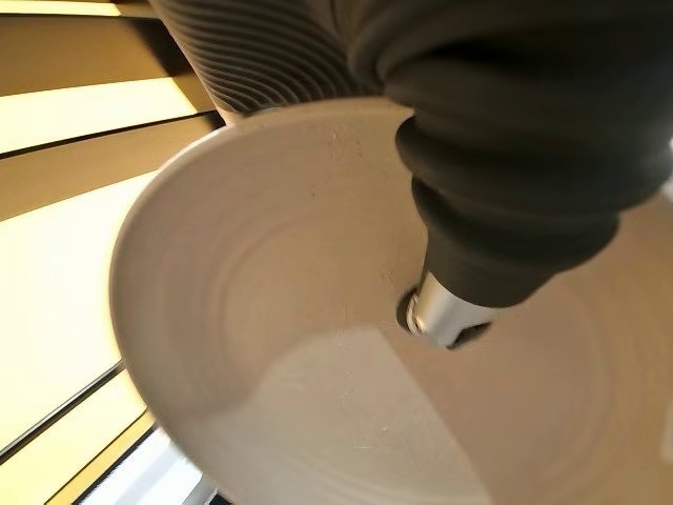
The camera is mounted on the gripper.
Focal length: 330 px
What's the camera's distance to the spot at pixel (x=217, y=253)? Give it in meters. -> It's about 0.159 meters away.
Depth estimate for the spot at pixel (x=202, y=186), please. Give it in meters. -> That's 0.128 meters.
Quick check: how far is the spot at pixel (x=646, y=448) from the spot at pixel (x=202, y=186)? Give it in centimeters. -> approx 20.5 centimeters
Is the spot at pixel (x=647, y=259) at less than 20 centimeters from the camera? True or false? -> True
